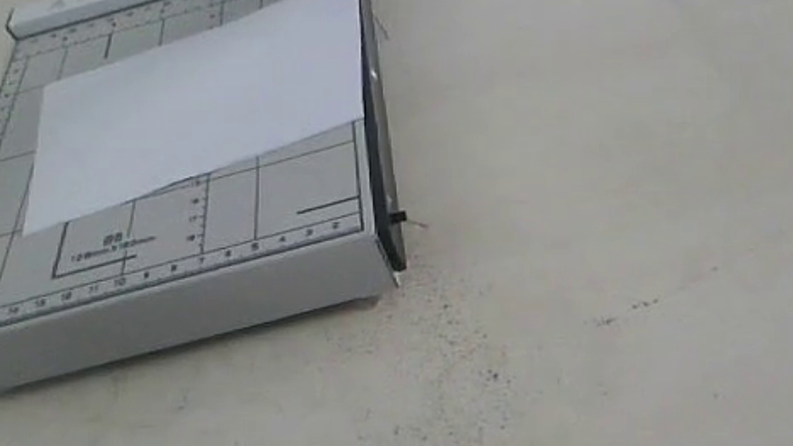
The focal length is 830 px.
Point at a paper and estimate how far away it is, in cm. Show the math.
Position in the image: (195, 105)
Edge pixels: (35, 164), (359, 44)
Apparent size = √((359 − 35)² + (164 − 44)²) = 346 px
Actual size ≈ 14.6 cm
Distance = focal length × actual size ÷ apparent size = 830 × 14.6 ÷ 346 = 35.0 cm
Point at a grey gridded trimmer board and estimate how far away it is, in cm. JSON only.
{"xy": [266, 238], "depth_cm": 30.1}
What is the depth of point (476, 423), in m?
0.28
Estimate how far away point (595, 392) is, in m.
0.28
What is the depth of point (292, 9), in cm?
39.4
